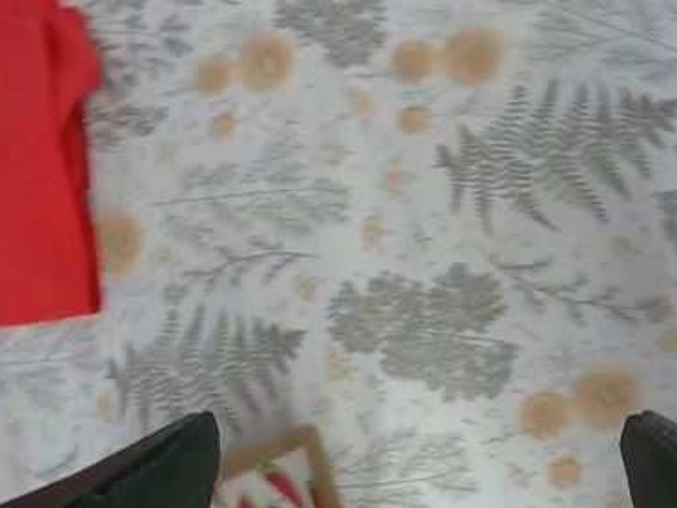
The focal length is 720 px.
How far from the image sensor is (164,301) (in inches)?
20.99

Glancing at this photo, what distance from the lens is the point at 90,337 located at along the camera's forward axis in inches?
21.67

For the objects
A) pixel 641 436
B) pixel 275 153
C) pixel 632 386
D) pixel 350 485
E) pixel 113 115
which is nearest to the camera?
pixel 641 436

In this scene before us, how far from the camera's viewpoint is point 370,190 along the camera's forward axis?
1.611ft

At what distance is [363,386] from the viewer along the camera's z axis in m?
0.477

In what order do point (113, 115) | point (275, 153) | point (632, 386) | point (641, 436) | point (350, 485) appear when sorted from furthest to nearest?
1. point (113, 115)
2. point (275, 153)
3. point (350, 485)
4. point (632, 386)
5. point (641, 436)

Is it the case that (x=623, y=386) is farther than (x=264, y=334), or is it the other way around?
(x=264, y=334)

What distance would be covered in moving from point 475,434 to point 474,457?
1.6cm

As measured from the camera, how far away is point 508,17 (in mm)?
473

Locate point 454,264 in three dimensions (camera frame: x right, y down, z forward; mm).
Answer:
(76, 7, 466)

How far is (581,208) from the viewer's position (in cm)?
44.3

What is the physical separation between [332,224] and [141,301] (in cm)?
15.6

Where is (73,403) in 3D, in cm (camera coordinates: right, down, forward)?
(-19.7, 11.3, 54.9)

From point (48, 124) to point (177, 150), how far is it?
95 millimetres

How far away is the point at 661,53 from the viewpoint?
438 millimetres

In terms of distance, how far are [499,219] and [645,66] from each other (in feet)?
0.430

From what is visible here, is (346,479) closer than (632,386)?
No

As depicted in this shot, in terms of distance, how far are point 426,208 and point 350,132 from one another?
76 mm

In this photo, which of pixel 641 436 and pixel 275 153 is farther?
pixel 275 153

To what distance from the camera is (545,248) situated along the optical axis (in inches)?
17.63

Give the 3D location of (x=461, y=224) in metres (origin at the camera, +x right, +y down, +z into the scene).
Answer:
(0.081, -0.019, 0.468)

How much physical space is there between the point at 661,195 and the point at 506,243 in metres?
0.100

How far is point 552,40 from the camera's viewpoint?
46.2 cm
